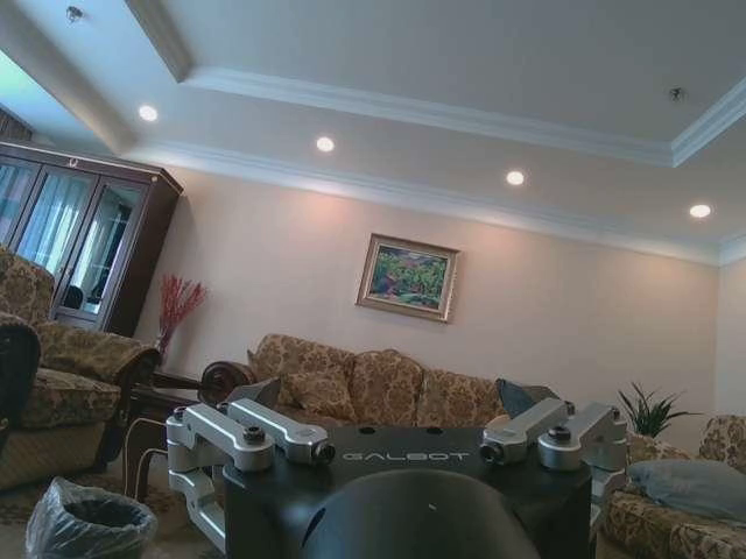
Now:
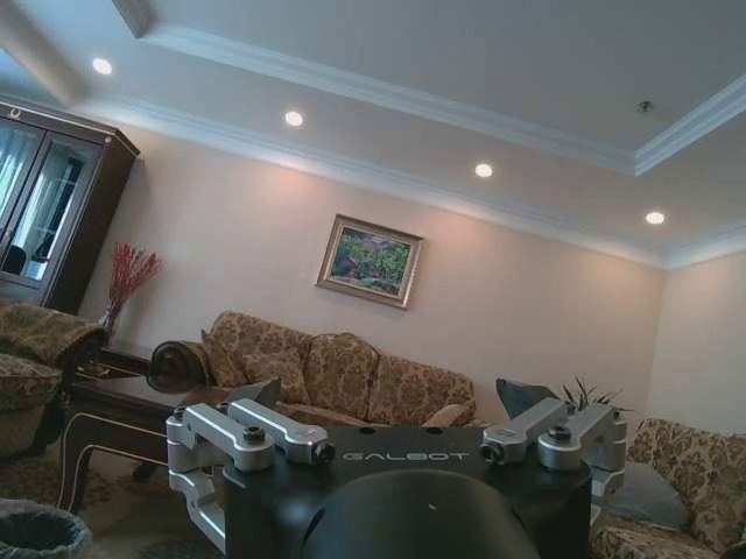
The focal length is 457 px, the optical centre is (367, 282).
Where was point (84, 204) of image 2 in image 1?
[134, 240]
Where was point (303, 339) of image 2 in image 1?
[347, 357]
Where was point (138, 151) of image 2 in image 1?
[181, 189]
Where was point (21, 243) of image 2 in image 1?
[79, 281]
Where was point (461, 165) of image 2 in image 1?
[491, 175]
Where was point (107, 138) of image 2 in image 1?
[154, 177]
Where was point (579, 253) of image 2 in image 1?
[623, 255]
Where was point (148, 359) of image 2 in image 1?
[199, 380]
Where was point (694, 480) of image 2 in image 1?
out of view
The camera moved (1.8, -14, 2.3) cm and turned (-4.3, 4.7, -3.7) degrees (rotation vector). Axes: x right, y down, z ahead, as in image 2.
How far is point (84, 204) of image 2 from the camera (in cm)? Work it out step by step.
Same point in image 1: (134, 240)
Lens distortion: small
Without the rotation = (134, 240) rotated by (4.3, -4.7, 3.7) degrees = (86, 185)
Parallax in y = 185 − 204 = -19 px
Pixels from centre = 185 − 282 = -97 px
Depth = (focal length × move down − pixels from centre × move ahead) ÷ parallax = (457 × (-14) − (-97) × 2.3) ÷ (-19) = (-6398 − (-223.1)) ÷ (-19) = -6174.9 ÷ (-19) = 325.0 cm
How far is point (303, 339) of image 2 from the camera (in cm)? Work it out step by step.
Same point in image 1: (347, 357)
Lens distortion: small
Without the rotation = (347, 357) rotated by (4.3, -4.7, 3.7) degrees = (306, 320)
Parallax in y = 320 − 339 = -19 px
Pixels from centre = 320 − 282 = 38 px
Depth = (focal length × move down − pixels from centre × move ahead) ÷ parallax = (457 × (-14) − 38 × 2.3) ÷ (-19) = (-6398 − 87.4) ÷ (-19) = -6485.4 ÷ (-19) = 341.3 cm
